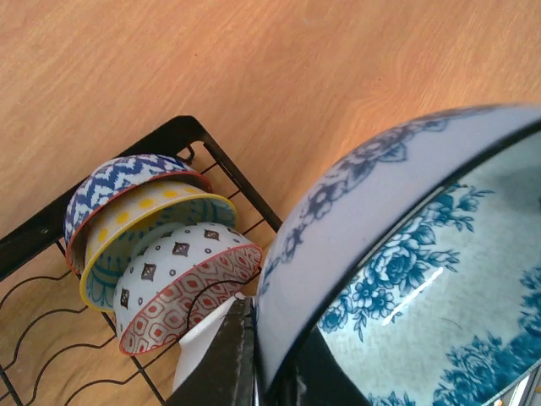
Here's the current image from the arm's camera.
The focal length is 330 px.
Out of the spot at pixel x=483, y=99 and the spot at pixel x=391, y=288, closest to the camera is the spot at pixel x=391, y=288.
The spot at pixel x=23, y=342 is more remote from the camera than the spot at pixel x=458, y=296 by 7 inches.
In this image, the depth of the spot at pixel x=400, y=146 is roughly 3 inches.
